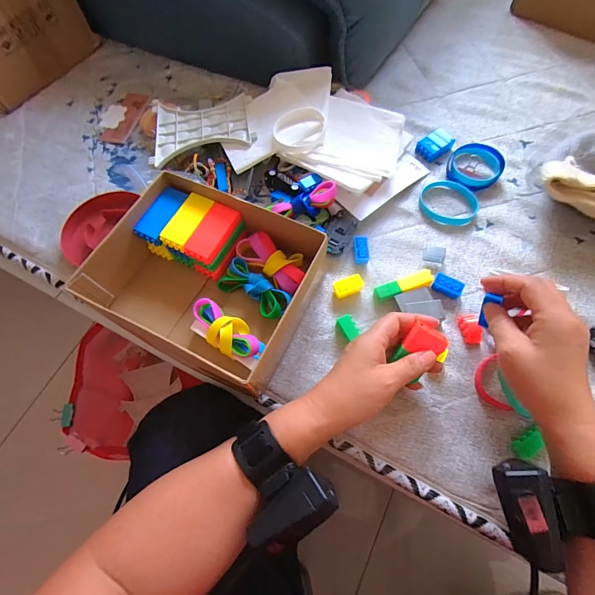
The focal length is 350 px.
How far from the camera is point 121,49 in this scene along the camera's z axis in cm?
64.6

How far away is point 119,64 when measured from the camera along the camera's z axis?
63.3 centimetres

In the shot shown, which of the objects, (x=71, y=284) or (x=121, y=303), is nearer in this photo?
(x=71, y=284)

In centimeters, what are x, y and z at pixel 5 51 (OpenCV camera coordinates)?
(-44.3, -37.3, 53.3)

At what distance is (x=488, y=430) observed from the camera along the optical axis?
1.142 ft

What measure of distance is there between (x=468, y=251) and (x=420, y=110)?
0.250m

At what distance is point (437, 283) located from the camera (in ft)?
1.325

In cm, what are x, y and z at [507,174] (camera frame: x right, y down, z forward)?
(28.5, -16.7, 47.8)

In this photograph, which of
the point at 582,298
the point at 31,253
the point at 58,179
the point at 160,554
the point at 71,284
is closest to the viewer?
the point at 160,554

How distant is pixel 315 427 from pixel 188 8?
0.618 metres

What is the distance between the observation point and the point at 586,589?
0.812ft

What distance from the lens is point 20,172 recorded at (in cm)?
52.6

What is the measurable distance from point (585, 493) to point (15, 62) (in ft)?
2.876

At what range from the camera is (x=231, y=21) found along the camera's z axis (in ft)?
1.641

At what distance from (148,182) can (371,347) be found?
31.6 centimetres

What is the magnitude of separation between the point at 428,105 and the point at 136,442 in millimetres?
602

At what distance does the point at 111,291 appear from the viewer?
398 millimetres

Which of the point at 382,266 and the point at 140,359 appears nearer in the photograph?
the point at 382,266

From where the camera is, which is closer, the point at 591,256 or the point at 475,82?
the point at 591,256

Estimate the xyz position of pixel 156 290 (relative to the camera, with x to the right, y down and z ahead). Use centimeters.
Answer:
(-16.6, -0.9, 41.2)

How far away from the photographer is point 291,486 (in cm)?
27.2

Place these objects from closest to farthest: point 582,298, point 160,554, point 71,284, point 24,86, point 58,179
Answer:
1. point 160,554
2. point 71,284
3. point 582,298
4. point 58,179
5. point 24,86

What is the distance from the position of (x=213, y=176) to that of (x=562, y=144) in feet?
1.462
